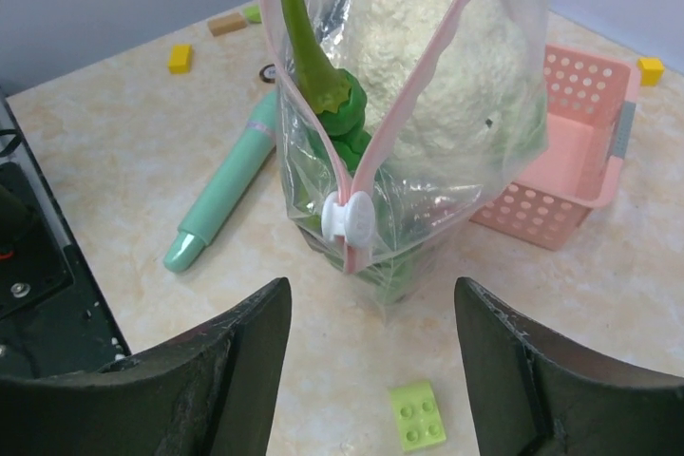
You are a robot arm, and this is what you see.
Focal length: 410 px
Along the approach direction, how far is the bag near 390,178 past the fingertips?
1.7 in.
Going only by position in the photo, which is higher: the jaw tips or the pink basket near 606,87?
The pink basket near 606,87.
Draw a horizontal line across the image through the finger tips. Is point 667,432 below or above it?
Below.
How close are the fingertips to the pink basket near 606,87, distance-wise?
16.6 in.
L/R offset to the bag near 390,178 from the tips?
Right 0.3 in.
